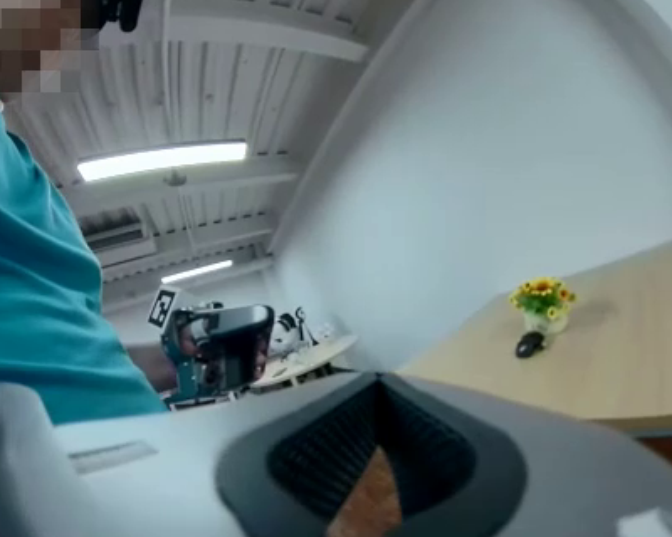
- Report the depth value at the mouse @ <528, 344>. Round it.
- The depth is 53 centimeters.
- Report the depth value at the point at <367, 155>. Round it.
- The depth is 199 centimeters.
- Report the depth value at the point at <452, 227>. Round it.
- The depth is 147 centimeters.
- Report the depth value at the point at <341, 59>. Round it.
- The depth is 173 centimeters.
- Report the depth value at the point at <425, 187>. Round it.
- The depth is 157 centimeters.
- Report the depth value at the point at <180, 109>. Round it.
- The depth is 179 centimeters.
